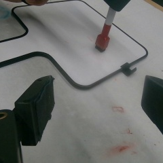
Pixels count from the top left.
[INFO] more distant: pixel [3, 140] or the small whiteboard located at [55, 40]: The small whiteboard located at [55, 40].
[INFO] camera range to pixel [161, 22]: 352 millimeters.
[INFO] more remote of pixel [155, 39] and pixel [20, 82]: Pixel [155, 39].
